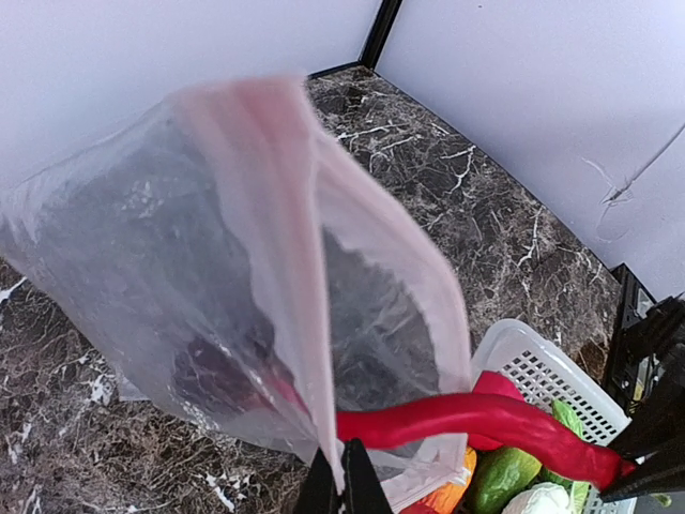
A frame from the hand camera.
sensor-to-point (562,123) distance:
22.3 inches
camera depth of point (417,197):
20.4 inches
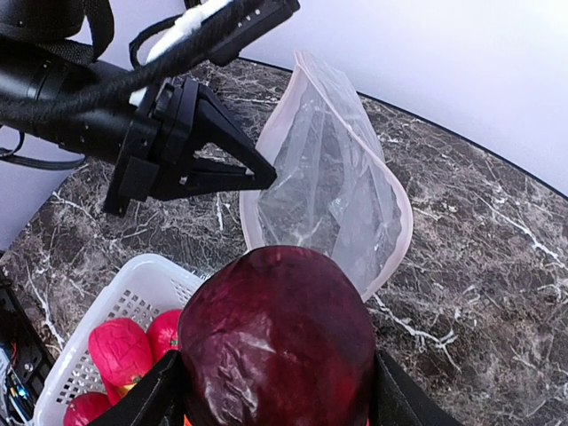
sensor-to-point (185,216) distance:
17.6 inches
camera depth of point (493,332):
12.4 inches
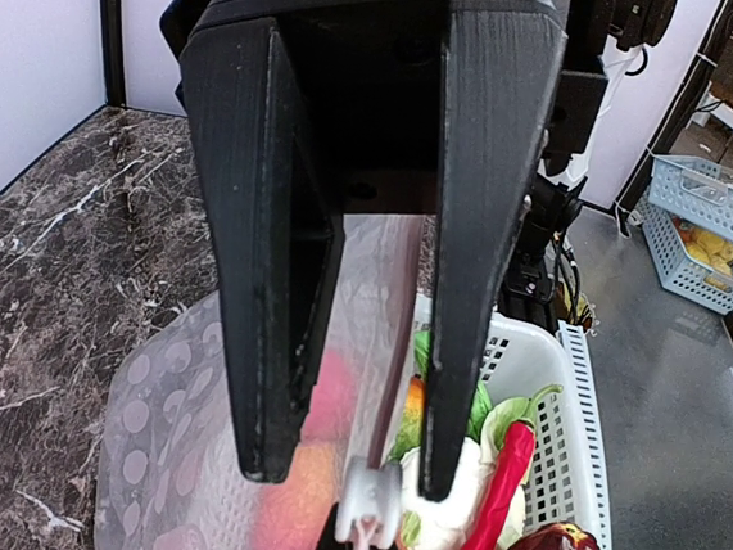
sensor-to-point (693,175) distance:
21.7 inches
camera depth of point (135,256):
18.0 inches
